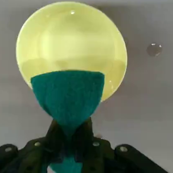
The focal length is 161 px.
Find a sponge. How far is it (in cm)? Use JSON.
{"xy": [67, 96], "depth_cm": 13.2}
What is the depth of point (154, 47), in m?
0.197
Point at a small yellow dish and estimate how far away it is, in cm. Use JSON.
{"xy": [72, 36], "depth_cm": 19.8}
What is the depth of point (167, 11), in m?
0.178
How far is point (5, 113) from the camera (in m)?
0.275
